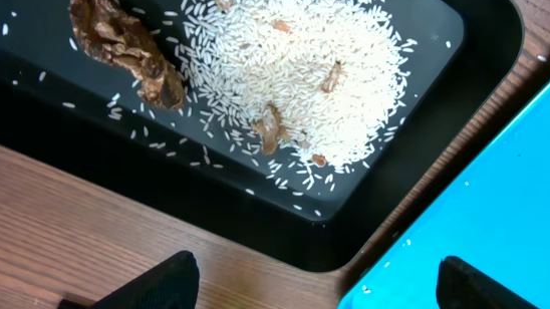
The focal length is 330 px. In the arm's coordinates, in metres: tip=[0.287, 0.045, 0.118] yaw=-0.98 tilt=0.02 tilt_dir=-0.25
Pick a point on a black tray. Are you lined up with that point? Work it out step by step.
Black tray: at (71, 137)
Where the gripper would land: (315, 124)
Offset right in the picture ≈ -0.146 m
Offset up in the picture ≈ -0.004 m
Picture right, in the arm's axes = (cos(yaw), sin(yaw)) = (cos(-0.98), sin(-0.98)) = (0.557, -0.830)
Picture up, in the arm's axes = (-sin(yaw), cos(yaw)) = (0.830, 0.557)
Move = offset right · picture right + offset up · picture up = -0.146 · (0.557, -0.830) + (-0.004) · (0.830, 0.557) = (-0.085, 0.119) m
Target = tip + move = (0.287, 0.045) + (-0.085, 0.119) = (0.202, 0.164) m
Length of the move = √((-0.085)² + 0.119²) = 0.146 m
Lined up (within 0.02 m)? 0.146 ≥ 0.02, so no
